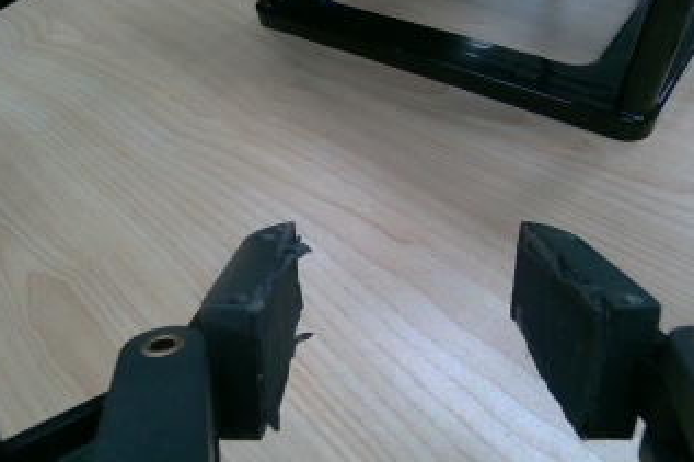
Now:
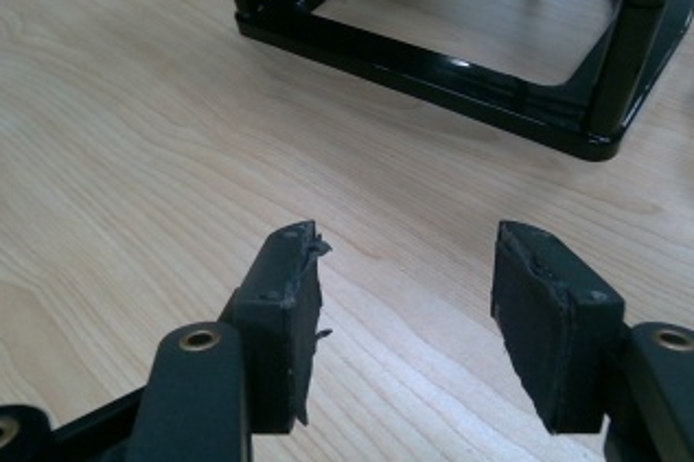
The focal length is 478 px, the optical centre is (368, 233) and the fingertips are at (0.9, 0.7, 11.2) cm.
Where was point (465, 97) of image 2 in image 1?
[492, 79]
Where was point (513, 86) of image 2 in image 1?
[540, 67]
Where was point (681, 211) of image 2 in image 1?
out of view
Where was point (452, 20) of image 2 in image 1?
[475, 3]
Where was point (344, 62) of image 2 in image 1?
[366, 49]
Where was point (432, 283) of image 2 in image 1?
[464, 267]
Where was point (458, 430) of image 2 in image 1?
[495, 414]
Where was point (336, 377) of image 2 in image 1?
[368, 362]
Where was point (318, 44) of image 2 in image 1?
[339, 32]
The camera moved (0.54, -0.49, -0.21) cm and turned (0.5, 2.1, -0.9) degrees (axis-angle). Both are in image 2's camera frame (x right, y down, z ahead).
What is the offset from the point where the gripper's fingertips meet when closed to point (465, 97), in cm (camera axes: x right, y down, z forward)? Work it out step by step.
Same point in image 1: (492, 79)
Lens distortion: small, but the shift is too small to rely on once the turn is undone
Estimated depth ~ 25.7 cm
Right of the camera = (x - centre x) * depth / focal length = (465 - 368) * 25.7 / 478 = 5.2 cm
Down from the camera = (y - centre y) * depth / focal length = (97 - 233) * 25.7 / 478 = -7.3 cm
From the fingertips = (right, down, depth) - fingertips = (5.2, -7.3, 25.7) - (0.9, 0.7, 11.2) = (4.3, -8.0, 14.5) cm
Would the fingertips close on that exact spot? no
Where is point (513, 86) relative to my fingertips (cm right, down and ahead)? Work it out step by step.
Same point in image 1: (540, 67)
Lens distortion: small, but the shift is too small to rely on once the turn is undone
Estimated depth ~ 25.4 cm
Right of the camera = (x - centre x) * depth / focal length = (513 - 368) * 25.4 / 478 = 7.7 cm
Down from the camera = (y - centre y) * depth / focal length = (86 - 233) * 25.4 / 478 = -7.8 cm
From the fingertips = (right, down, depth) - fingertips = (7.7, -7.8, 25.4) - (0.9, 0.7, 11.2) = (6.8, -8.5, 14.2) cm
Would the fingertips close on that exact spot? no
